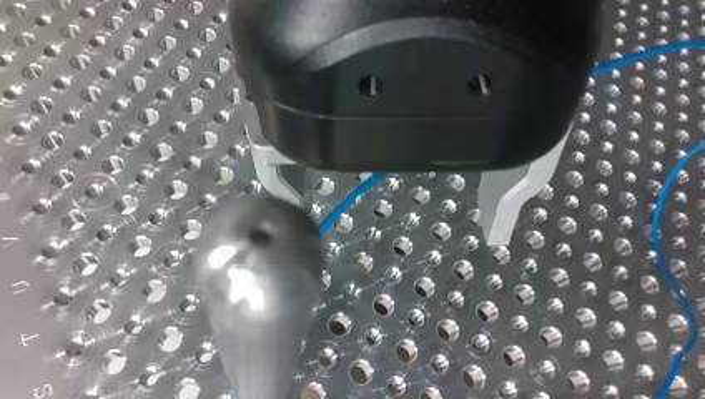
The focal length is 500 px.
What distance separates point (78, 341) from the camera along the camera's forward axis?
0.596ft

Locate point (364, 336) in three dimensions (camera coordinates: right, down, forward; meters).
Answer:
(0.003, 0.048, 0.201)

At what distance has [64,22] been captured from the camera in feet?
0.80

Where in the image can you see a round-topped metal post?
(253, 288)

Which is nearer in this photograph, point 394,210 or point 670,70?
point 394,210

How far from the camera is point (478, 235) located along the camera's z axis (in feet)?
0.76

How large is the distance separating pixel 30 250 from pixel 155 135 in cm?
6.8

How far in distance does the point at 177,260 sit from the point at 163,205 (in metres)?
0.03

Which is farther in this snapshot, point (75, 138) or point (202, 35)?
point (202, 35)

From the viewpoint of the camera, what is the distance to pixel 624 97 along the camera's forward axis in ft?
0.95

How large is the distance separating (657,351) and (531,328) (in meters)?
0.06

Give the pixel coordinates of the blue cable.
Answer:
(351,200)

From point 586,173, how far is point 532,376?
0.365 feet

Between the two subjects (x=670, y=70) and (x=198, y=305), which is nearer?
(x=198, y=305)

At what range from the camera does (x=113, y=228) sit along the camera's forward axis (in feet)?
0.67

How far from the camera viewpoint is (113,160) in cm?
21.7

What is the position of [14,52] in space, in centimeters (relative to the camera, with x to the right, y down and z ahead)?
(-15.9, -7.5, 23.2)

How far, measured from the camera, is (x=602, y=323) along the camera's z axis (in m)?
0.22

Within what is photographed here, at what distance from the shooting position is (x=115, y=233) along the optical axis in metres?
0.20
